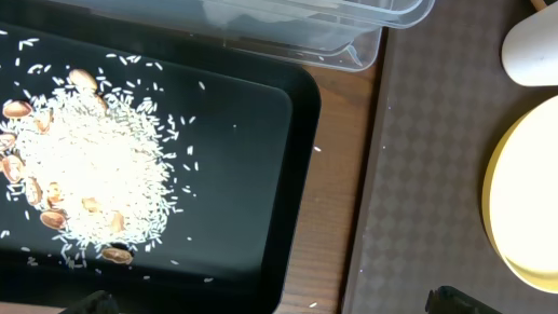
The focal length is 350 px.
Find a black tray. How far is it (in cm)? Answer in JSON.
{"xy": [254, 108], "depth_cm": 27.4}
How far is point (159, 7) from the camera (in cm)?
22.3
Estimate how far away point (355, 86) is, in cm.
29.0
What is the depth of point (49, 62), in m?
0.243
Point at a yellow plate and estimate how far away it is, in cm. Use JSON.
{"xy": [546, 199], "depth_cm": 32.9}
